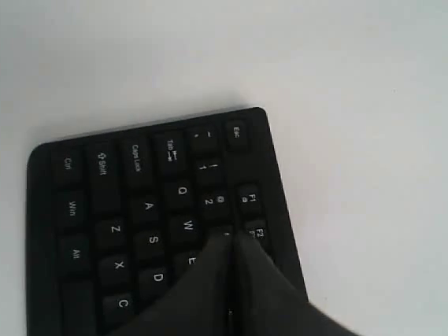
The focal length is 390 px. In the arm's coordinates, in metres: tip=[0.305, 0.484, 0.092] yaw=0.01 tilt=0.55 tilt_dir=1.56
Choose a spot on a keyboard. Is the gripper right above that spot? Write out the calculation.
Keyboard: at (127, 204)
Spot straight below the gripper: (222, 266)
Gap right in the picture: about -0.053 m
Gap up in the picture: about 0.033 m
Picture right, in the arm's axes = (cos(yaw), sin(yaw)) = (cos(0.01), sin(0.01)) = (1.000, 0.010)
Picture up, in the arm's axes = (-sin(yaw), cos(yaw)) = (-0.010, 1.000)
Move = gap right * picture right + gap up * picture up = -0.053 * (1.000, 0.010) + 0.033 * (-0.010, 1.000) = (-0.053, 0.032) m
New position = tip + move = (0.305, 0.484) + (-0.053, 0.032) = (0.252, 0.516) m
Length of the move = sqrt((-0.053)^2 + 0.032^2) = 0.062 m
Lined up (within 0.02 m)? 0.062 >= 0.02, so no
